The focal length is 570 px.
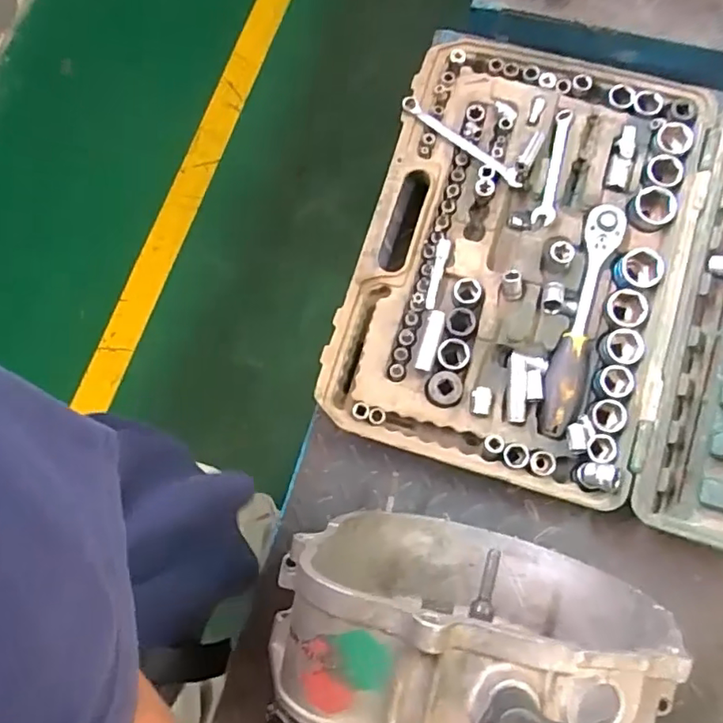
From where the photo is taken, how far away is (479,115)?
64.9 cm

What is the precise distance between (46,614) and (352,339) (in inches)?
17.32

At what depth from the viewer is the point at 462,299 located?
23.79 inches

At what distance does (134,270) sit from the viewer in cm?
142.2

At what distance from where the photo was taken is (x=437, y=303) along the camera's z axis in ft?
1.986

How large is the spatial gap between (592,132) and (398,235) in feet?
0.791

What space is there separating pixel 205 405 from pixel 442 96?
0.833m

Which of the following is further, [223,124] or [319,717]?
[223,124]

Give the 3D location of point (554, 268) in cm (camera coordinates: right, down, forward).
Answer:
(20.4, -9.9, 60.6)

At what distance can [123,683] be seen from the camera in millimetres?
218

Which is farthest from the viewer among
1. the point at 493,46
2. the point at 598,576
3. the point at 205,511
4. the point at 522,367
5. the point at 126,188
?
the point at 126,188

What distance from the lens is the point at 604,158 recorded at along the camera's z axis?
63.2 cm

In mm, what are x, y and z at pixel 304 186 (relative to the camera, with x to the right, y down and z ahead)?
(-149, -455, 1485)

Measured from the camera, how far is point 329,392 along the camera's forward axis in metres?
0.589

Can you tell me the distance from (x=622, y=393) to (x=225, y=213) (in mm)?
1193

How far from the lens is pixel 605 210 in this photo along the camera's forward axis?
2.013 feet

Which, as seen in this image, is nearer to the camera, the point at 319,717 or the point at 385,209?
the point at 319,717

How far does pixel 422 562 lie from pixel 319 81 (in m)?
1.308

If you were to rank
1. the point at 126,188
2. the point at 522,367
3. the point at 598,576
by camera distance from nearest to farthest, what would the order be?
the point at 598,576, the point at 522,367, the point at 126,188

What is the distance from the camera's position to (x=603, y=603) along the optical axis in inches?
20.42

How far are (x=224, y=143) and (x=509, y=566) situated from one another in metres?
1.298

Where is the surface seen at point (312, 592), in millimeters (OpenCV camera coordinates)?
(-30, 138, 342)
